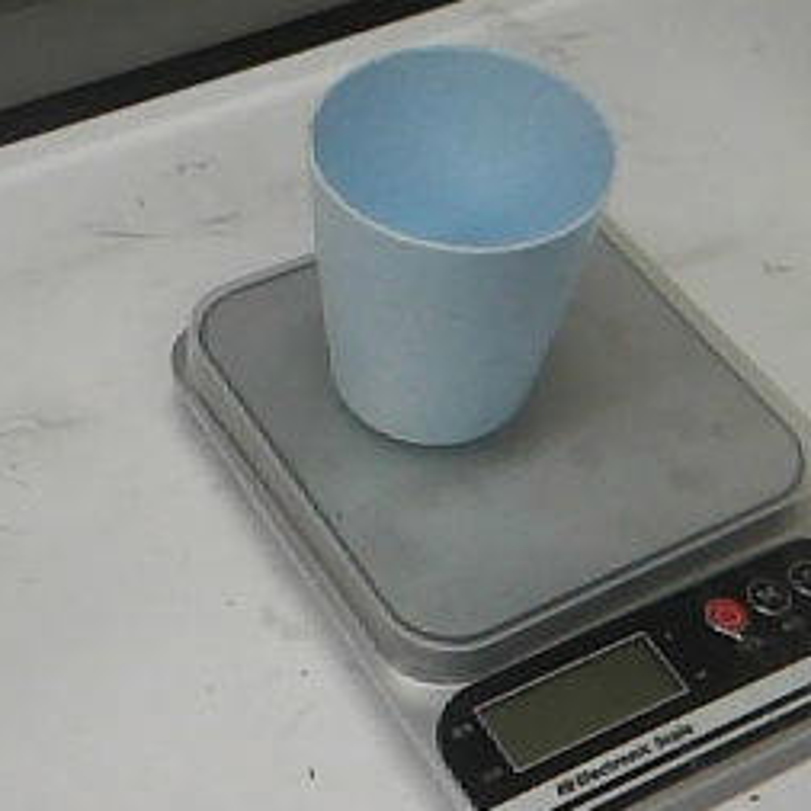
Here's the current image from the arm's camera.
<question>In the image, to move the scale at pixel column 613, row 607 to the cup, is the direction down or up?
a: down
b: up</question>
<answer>b</answer>
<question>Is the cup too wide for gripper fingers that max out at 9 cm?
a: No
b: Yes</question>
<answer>a</answer>
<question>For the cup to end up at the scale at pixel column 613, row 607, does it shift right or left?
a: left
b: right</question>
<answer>b</answer>
